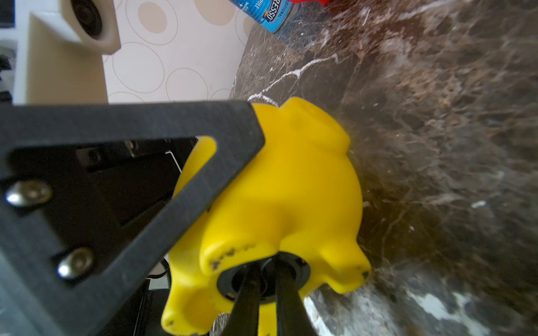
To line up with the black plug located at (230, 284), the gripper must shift left.
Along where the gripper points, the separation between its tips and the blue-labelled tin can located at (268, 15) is 30 centimeters.
